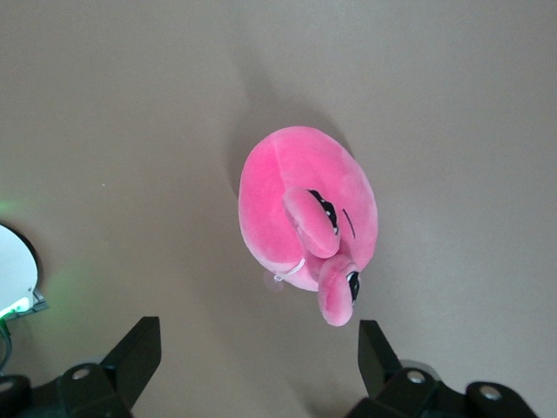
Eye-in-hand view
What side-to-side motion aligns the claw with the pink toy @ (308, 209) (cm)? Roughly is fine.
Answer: About 3cm right, I think.
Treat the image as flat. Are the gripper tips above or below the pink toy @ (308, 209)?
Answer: In the image, the gripper tips are below the pink toy @ (308, 209).
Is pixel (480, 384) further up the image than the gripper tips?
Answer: No.
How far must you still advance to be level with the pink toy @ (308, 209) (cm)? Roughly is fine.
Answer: Around 10cm forward.
